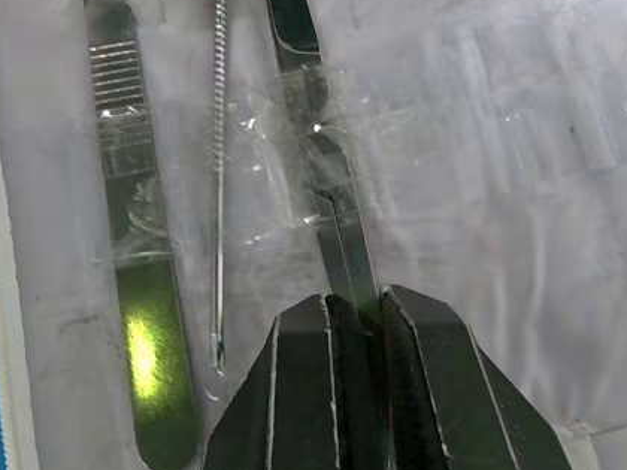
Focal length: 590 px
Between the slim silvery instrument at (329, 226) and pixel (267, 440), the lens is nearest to pixel (267, 440).
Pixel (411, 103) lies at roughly 11.1 centimetres from the camera.
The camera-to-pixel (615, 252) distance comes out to 10.5 centimetres.
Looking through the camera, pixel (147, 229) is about 10.6 centimetres away.
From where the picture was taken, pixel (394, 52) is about 11.3 centimetres away.
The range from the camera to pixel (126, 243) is 10.5 centimetres.
